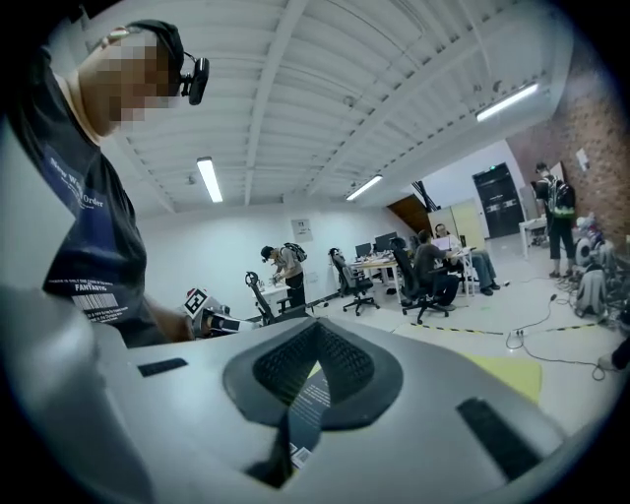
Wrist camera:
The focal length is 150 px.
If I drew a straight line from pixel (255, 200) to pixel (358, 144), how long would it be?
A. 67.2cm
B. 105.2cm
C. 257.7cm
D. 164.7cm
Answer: C. 257.7cm
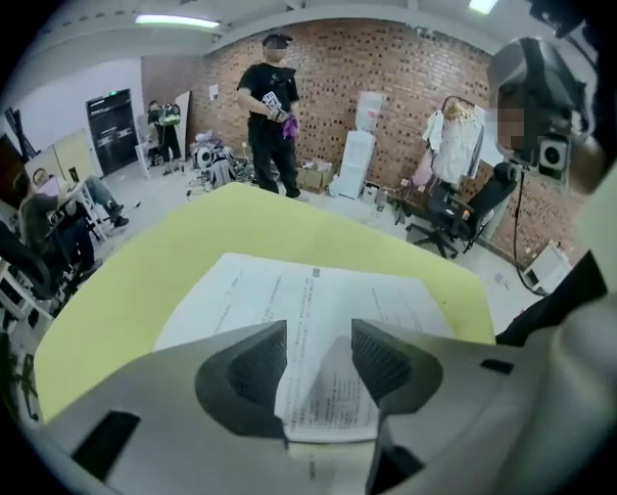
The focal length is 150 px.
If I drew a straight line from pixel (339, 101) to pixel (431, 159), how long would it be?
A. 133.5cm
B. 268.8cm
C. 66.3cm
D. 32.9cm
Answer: A. 133.5cm
